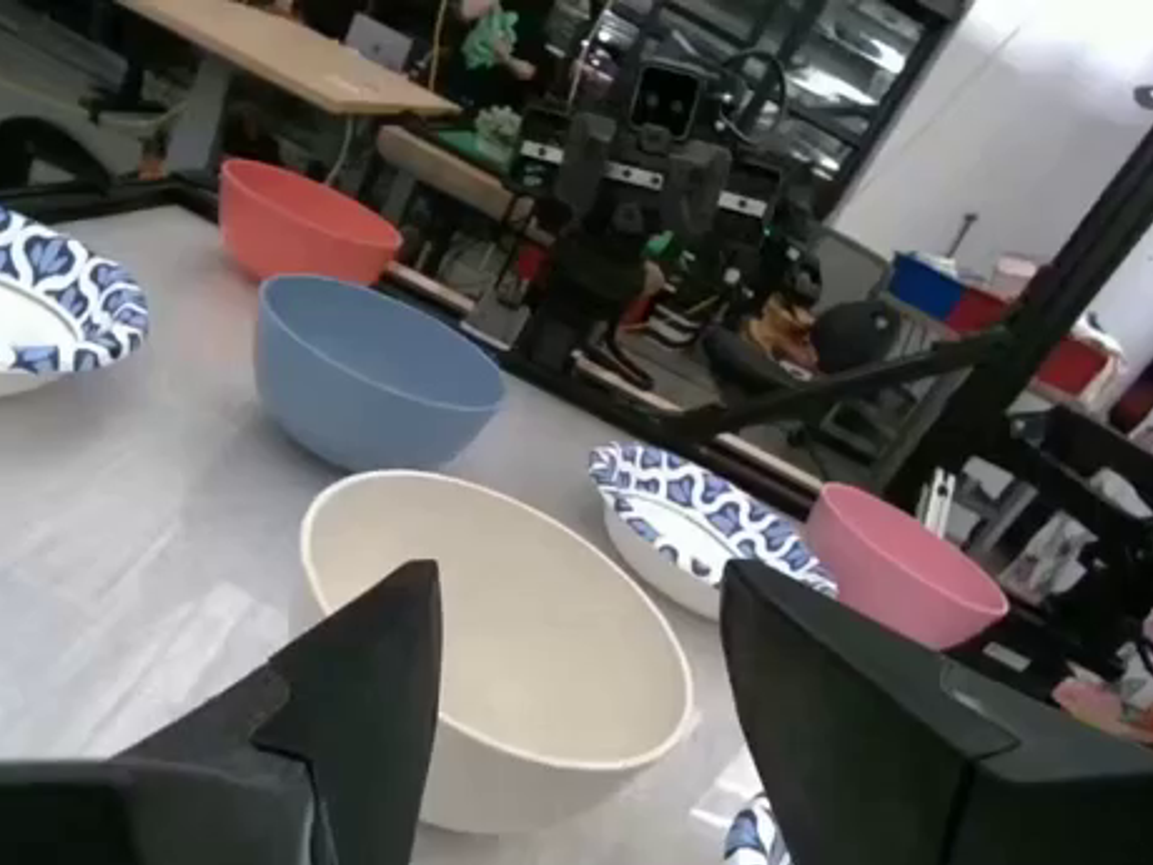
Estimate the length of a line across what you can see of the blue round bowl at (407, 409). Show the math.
Actual size ≈ 13.3 cm
Edge pixels: (260, 329), (475, 437)
Size in pixels = sqrt((475 - 260)^2 + (437 - 329)^2) = 241 px
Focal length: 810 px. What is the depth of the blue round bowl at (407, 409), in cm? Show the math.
Distance from the camera = focal length * actual size / size in pixels = 810 * 13.3 / 241 = 44.7 cm
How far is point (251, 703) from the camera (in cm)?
6.6
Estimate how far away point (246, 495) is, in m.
0.41
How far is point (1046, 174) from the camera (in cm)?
393.0
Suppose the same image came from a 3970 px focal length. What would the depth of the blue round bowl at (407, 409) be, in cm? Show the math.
Distance from the camera = focal length * actual size / size in pixels = 3970 * 13.3 / 241 = 219.1 cm
